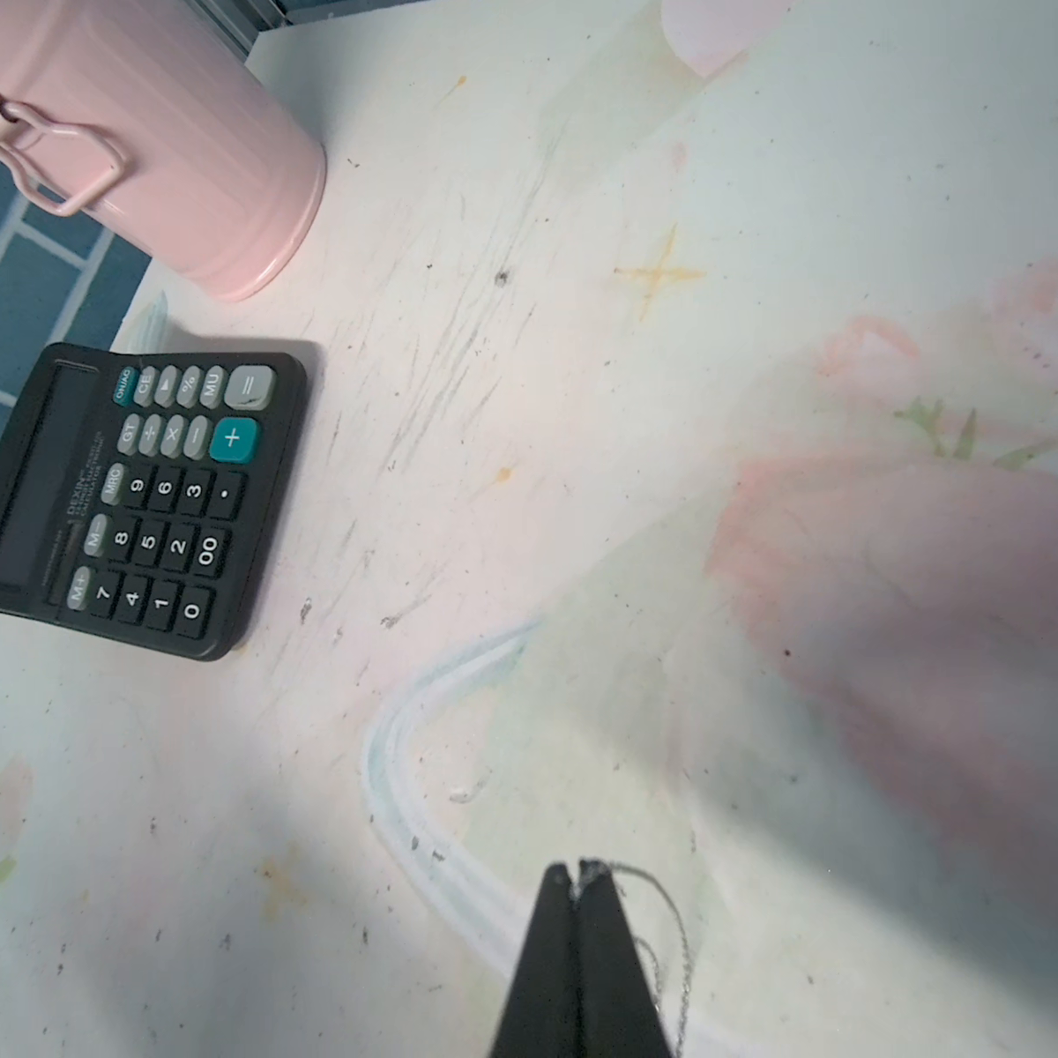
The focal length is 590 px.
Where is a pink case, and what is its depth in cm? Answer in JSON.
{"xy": [106, 97], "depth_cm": 20.9}
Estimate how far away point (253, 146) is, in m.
0.250
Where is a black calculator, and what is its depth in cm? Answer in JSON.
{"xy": [140, 465], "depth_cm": 25.3}
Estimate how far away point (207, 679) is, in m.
0.237
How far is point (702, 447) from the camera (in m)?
0.166
